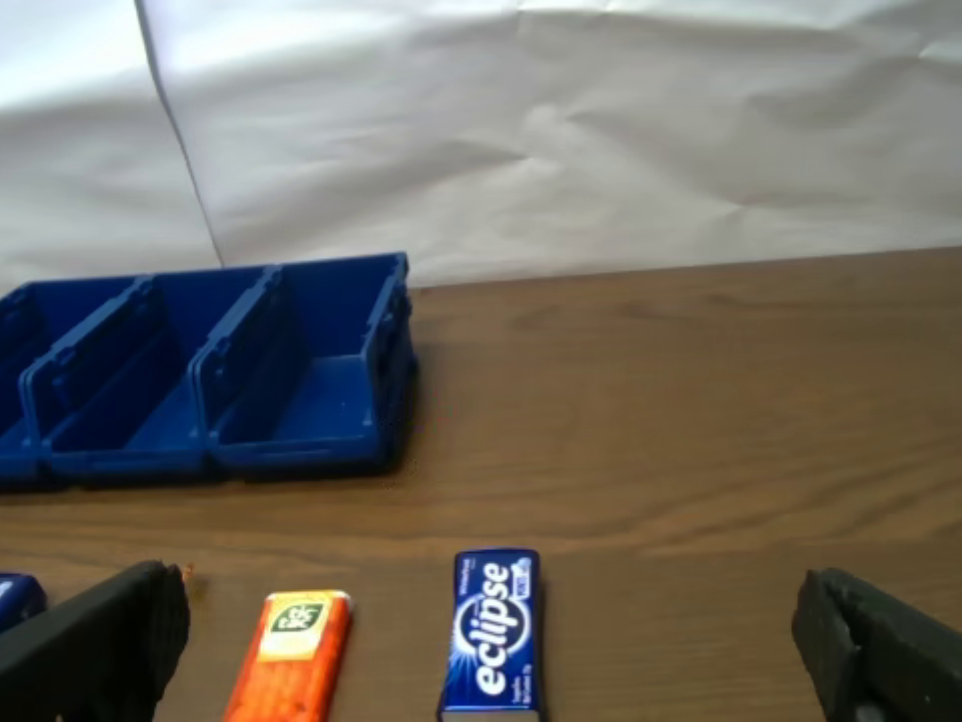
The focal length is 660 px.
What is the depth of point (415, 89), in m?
0.532
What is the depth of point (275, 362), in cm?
45.4
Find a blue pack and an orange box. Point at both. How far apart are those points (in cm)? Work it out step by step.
Blue pack: pixel (496, 632), depth ≈ 26.4 cm
Orange box: pixel (303, 652), depth ≈ 27.2 cm
Difference across the image ≈ 8.1 cm
Depth difference = 27.2 - 26.4 = 0.8 cm
Total distance = sqrt(difference across the image^2 + depth difference^2) = sqrt(8.1^2 + 0.8^2) = 8.1 cm
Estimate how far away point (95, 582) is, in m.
0.338
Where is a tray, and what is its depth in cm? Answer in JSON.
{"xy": [141, 434], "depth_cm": 44.7}
